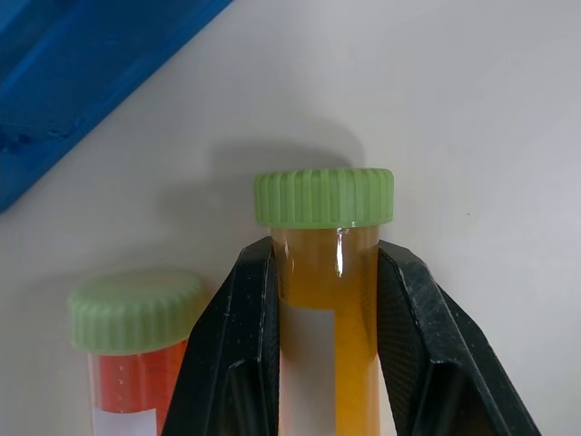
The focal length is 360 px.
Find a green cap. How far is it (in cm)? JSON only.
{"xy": [338, 197], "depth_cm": 7.6}
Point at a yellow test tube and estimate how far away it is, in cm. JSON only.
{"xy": [323, 215], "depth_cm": 7.7}
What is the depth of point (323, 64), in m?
0.097
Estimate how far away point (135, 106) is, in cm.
10.8
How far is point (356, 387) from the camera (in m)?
0.083
